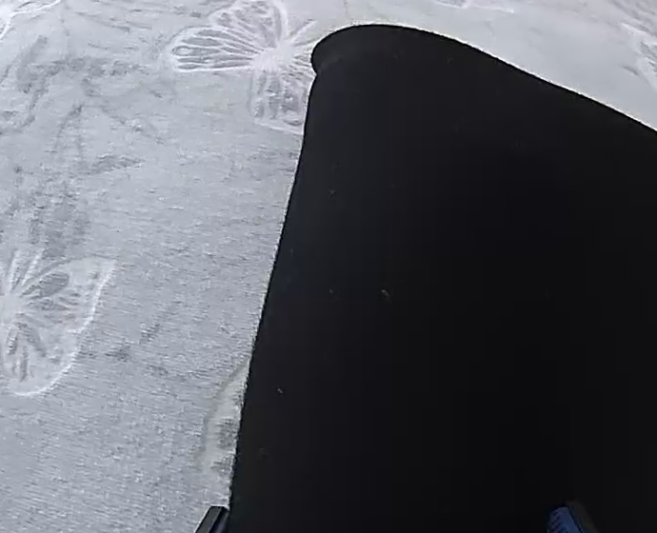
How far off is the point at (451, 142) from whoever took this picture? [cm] 15.4cm
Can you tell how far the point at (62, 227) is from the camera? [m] 0.202m
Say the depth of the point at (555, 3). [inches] 13.9in
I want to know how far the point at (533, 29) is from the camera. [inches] 12.6in
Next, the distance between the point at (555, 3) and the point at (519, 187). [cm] 27.7cm
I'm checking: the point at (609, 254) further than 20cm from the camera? No
